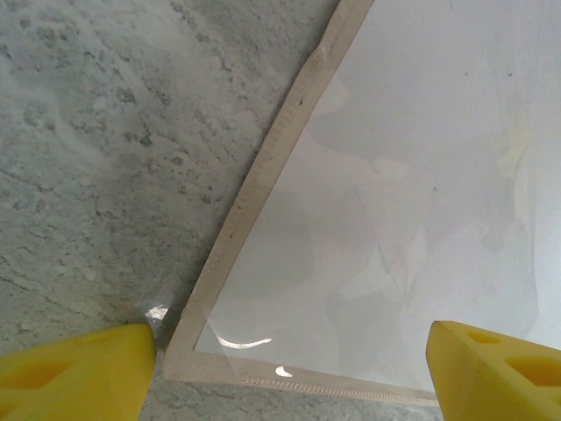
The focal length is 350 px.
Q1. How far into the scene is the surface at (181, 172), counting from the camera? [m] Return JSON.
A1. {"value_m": 0.08}

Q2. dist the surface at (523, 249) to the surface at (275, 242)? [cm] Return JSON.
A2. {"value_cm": 14}

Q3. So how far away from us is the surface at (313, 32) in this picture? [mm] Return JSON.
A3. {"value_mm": 88}

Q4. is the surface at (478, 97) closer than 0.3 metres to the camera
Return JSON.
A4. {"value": true}

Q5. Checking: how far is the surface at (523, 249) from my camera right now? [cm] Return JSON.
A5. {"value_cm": 17}

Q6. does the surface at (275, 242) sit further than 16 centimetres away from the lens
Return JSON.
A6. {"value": false}

